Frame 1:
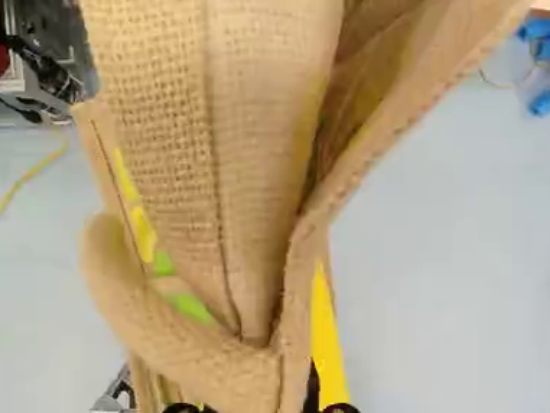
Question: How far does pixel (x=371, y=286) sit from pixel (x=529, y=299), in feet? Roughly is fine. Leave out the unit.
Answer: 2

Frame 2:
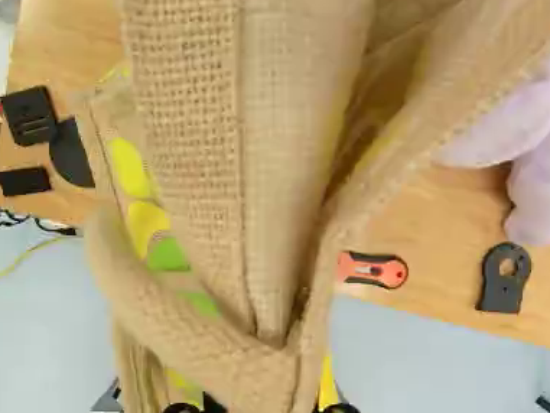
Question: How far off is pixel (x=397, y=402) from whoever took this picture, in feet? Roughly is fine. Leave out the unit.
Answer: 4

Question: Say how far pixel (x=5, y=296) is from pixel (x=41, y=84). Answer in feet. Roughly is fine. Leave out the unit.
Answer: 3

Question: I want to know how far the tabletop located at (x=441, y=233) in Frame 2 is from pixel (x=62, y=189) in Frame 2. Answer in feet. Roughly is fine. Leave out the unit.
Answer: 2

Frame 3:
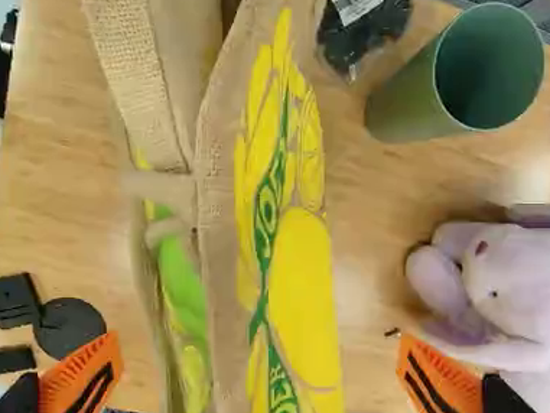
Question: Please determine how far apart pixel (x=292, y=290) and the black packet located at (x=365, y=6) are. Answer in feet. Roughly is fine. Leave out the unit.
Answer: 1

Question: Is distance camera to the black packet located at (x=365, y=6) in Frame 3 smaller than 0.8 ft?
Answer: no

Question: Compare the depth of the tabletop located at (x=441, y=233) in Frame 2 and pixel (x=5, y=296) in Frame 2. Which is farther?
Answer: pixel (x=5, y=296) in Frame 2

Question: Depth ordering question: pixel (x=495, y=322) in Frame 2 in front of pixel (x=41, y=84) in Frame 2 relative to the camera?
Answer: no

